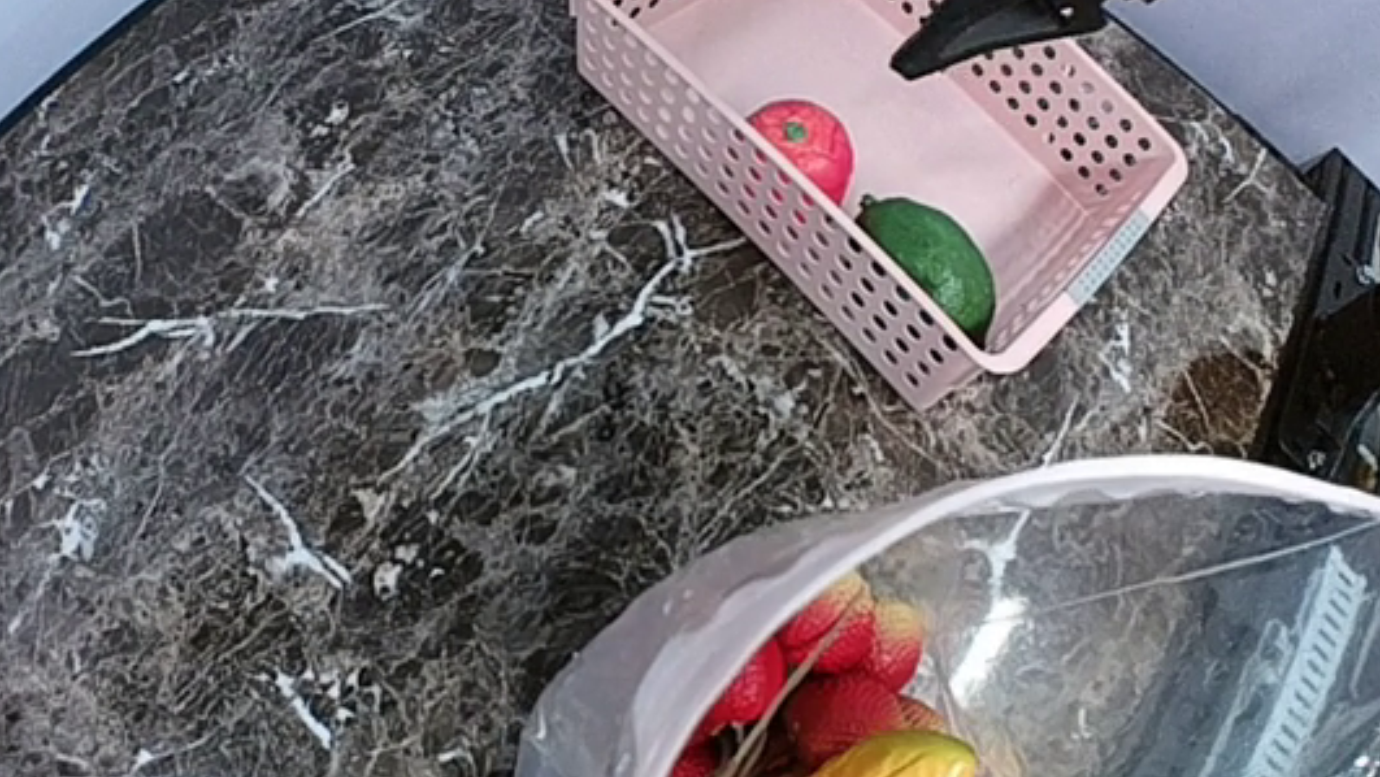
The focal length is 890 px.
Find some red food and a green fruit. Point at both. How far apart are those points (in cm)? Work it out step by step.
Red food: pixel (801, 131), depth ≈ 40.6 cm
Green fruit: pixel (910, 229), depth ≈ 38.7 cm
Offset in the image plane ≈ 6.8 cm
Depth offset = 40.6 − 38.7 = 1.9 cm
Total distance = √(offset in the image plane² + depth offset²) = √(6.8² + 1.9²) = 7.1 cm
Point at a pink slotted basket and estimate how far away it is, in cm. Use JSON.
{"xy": [1022, 139], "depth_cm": 49.2}
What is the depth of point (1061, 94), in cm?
44.9
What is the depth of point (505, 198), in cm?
45.6
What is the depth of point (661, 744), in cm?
8.7
